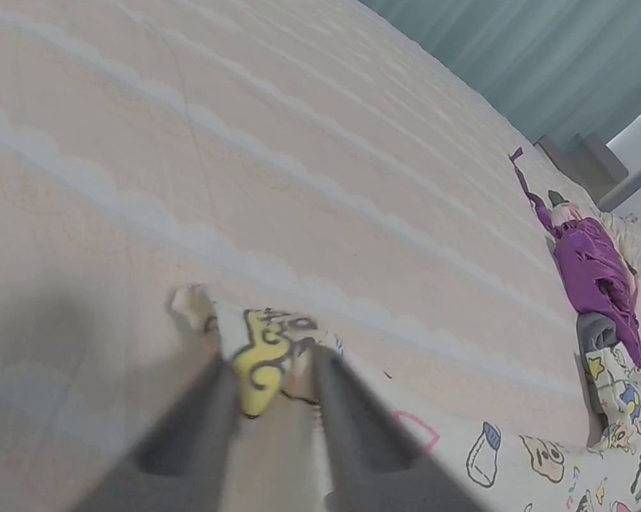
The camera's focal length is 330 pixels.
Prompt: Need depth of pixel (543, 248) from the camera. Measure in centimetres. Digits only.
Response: 42

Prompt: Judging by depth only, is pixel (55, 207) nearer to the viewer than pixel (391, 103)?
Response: yes

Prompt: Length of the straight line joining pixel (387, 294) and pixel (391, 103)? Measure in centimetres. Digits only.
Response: 26

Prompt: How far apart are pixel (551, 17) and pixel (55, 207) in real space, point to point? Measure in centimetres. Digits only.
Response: 165

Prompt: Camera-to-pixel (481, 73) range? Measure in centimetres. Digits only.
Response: 121

